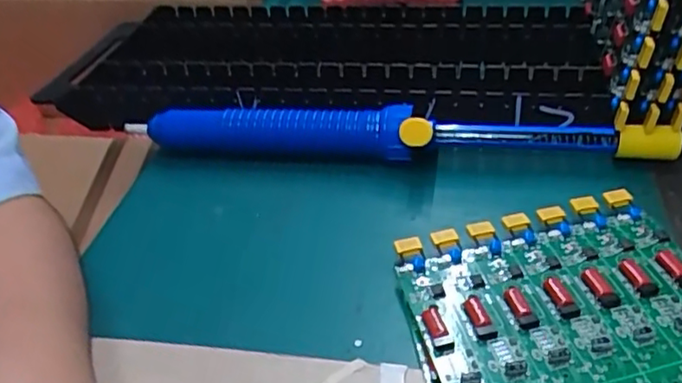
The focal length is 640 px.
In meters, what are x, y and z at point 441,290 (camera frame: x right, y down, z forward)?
(0.045, 0.045, 0.284)

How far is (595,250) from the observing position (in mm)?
295

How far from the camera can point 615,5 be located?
1.290 feet

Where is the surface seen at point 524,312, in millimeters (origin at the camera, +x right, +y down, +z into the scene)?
(78, 52, 266)

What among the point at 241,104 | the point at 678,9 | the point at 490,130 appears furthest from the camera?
the point at 241,104

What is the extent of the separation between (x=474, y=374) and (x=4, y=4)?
2.954 ft

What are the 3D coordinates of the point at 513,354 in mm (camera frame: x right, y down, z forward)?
(70, 66, 253)

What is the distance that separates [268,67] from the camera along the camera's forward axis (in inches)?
17.23

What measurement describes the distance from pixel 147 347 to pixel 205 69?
0.721 feet

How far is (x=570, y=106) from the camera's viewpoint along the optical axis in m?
0.368

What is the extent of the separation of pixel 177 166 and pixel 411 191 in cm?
14.7

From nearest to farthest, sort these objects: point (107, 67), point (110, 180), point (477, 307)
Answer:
1. point (477, 307)
2. point (107, 67)
3. point (110, 180)

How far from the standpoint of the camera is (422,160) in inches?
14.58

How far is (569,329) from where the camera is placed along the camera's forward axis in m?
0.259

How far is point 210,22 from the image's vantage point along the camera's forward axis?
505 mm

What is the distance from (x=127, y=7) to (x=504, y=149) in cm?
67.3

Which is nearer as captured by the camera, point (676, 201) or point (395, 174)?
point (676, 201)

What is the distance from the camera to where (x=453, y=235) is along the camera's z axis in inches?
12.18

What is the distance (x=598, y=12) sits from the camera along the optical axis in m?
0.432

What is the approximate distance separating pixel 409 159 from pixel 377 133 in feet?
0.083

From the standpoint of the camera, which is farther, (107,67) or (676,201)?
(107,67)

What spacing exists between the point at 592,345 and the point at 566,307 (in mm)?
20

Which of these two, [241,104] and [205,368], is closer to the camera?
[205,368]
